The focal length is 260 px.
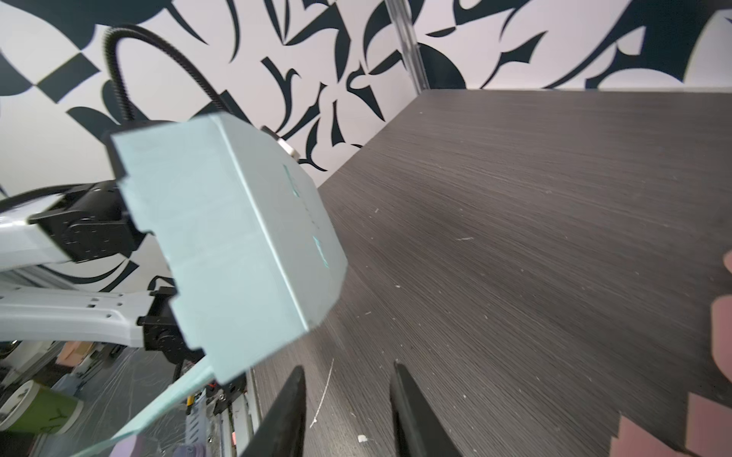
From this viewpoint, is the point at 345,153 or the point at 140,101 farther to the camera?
the point at 345,153

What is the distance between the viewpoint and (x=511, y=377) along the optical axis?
0.815ft

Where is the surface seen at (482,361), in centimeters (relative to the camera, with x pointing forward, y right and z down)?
(26.8, 13.9, 12.9)

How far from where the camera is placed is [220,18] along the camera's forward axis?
533 millimetres

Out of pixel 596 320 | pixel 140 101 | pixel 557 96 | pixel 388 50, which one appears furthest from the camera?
pixel 388 50

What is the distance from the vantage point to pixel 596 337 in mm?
236

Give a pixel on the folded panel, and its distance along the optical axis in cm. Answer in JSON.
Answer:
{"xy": [221, 237], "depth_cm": 9.9}

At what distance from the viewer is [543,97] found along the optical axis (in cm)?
47.5

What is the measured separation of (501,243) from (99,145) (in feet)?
2.49

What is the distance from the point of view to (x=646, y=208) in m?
0.28

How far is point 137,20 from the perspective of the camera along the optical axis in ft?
1.57

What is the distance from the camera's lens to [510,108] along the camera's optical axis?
501 mm

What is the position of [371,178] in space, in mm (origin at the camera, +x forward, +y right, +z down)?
(598, 51, -115)

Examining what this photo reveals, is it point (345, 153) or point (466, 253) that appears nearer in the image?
point (466, 253)

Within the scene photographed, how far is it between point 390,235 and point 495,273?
178mm

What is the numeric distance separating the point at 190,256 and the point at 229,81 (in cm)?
62.9

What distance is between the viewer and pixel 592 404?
21.2 centimetres

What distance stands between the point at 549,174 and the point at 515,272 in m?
0.16
